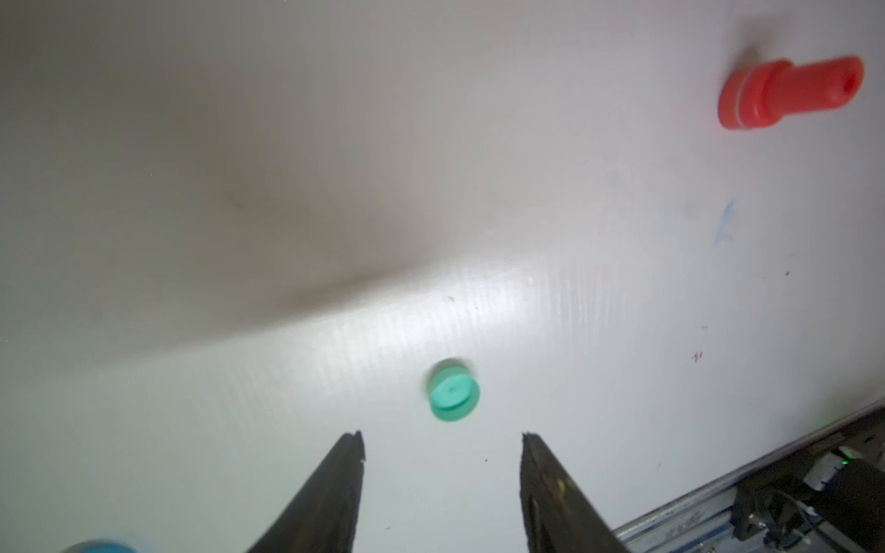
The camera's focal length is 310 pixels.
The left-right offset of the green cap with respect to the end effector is 0.6 centimetres right.
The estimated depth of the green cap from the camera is 15.6 centimetres.
